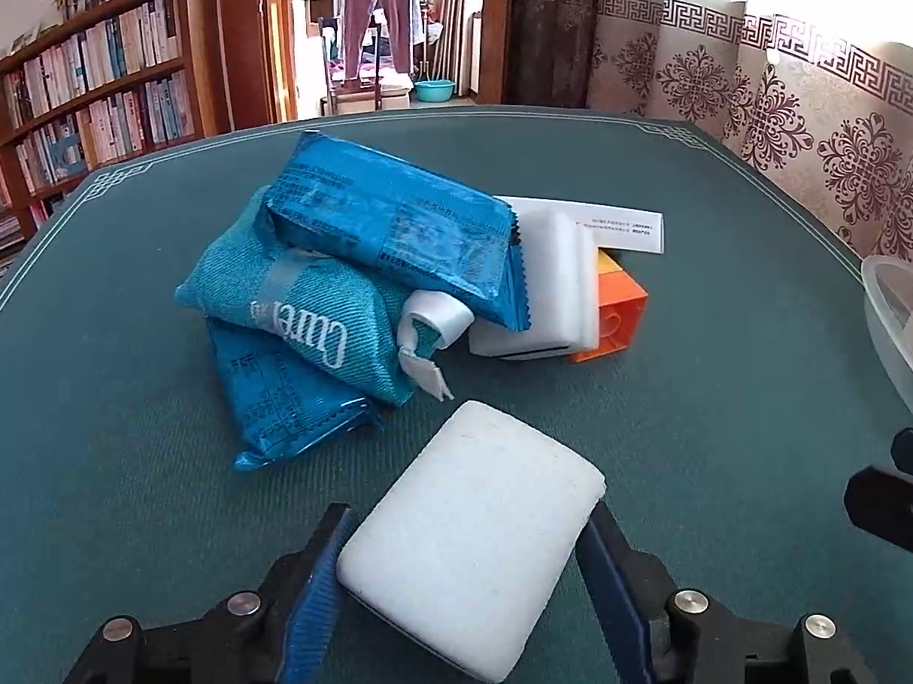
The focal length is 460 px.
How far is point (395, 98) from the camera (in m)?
2.80
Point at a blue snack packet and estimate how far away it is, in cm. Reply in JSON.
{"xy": [344, 200], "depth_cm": 13.9}
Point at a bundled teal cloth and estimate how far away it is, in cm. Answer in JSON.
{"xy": [336, 315], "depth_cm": 14.0}
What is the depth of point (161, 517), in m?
0.14
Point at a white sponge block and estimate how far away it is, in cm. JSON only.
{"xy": [461, 556], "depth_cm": 9.5}
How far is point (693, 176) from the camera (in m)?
0.37
